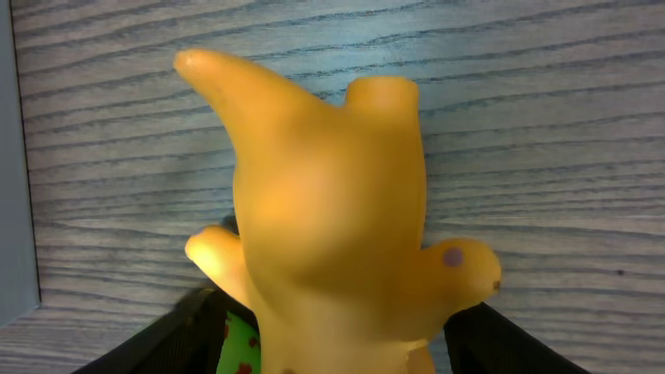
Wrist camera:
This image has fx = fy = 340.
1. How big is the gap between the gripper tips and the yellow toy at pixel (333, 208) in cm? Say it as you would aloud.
Three centimetres.
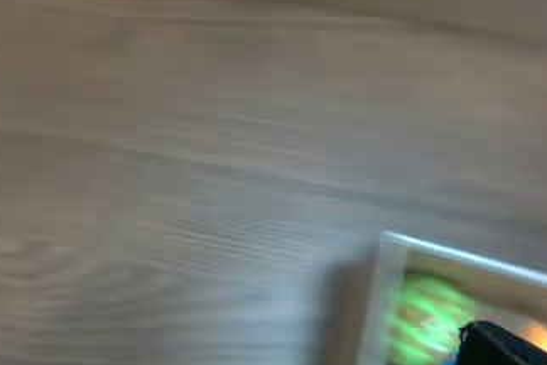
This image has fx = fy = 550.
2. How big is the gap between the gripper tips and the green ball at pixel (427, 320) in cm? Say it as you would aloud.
Twenty-nine centimetres.
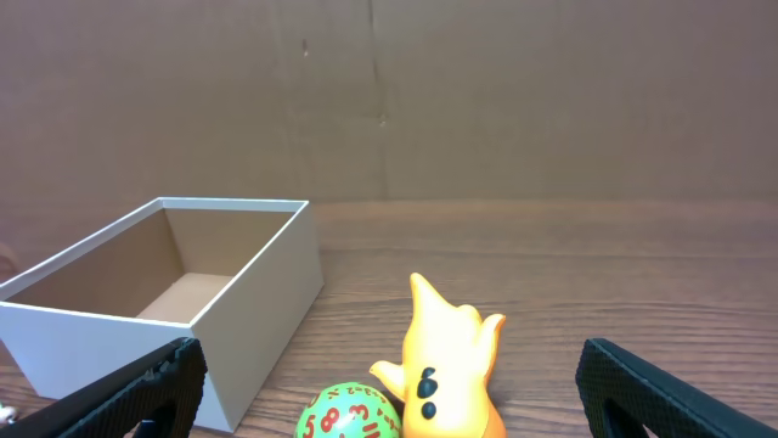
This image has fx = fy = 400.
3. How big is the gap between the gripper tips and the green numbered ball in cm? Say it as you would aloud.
Fifteen centimetres.
